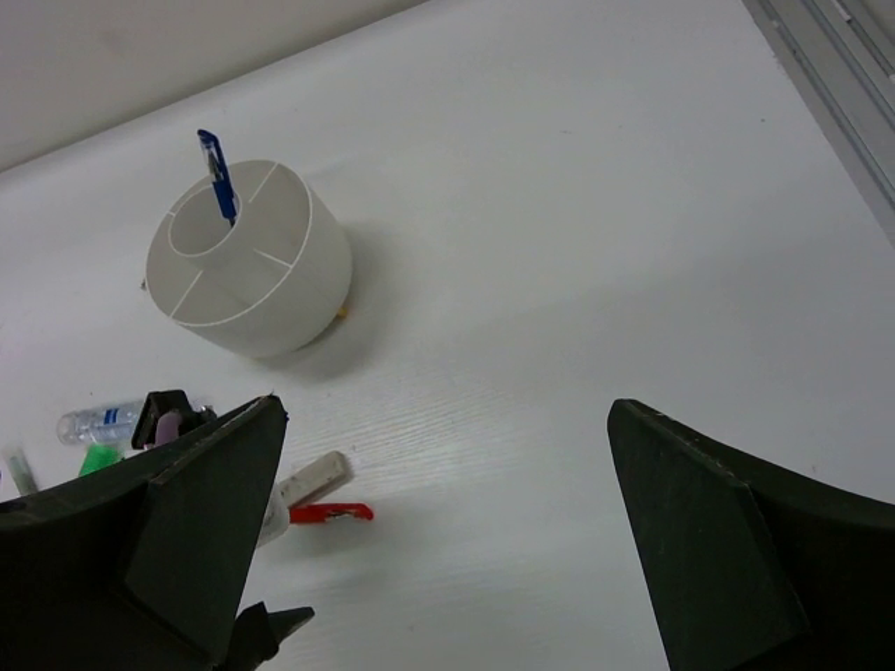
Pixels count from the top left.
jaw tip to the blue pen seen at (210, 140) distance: 312 mm
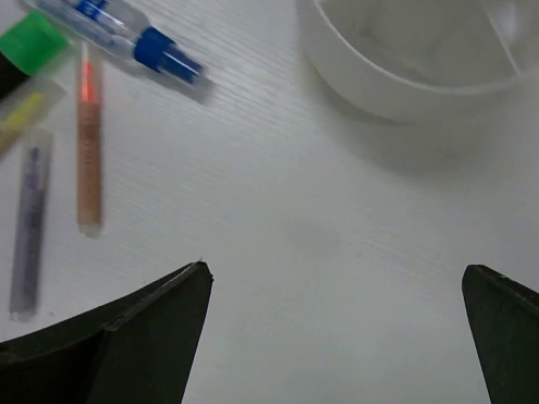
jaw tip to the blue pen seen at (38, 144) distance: 228 mm
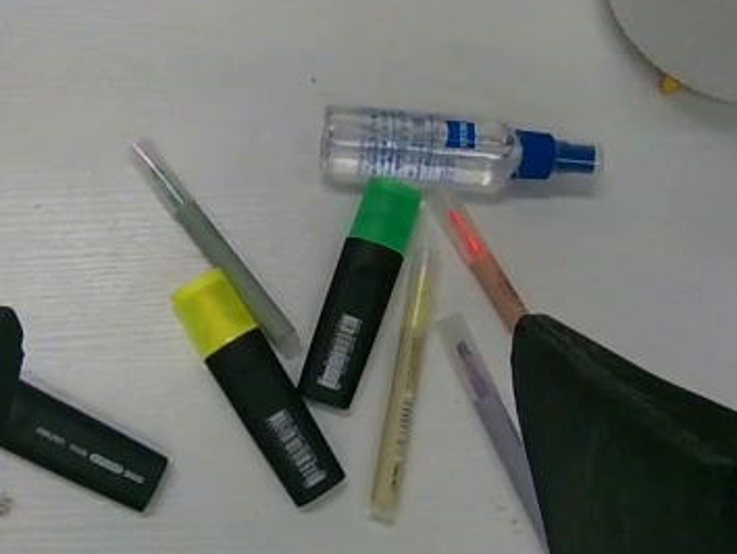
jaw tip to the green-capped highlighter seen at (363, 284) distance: 209 mm
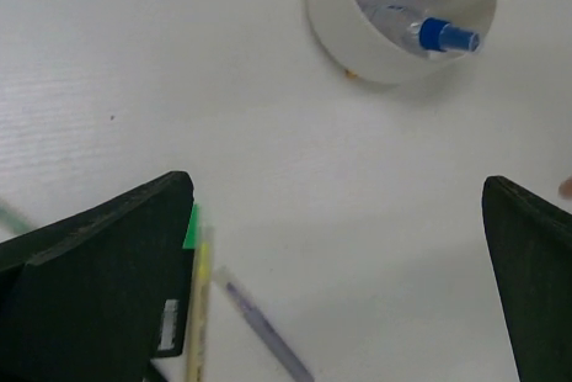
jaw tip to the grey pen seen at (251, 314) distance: 251 mm
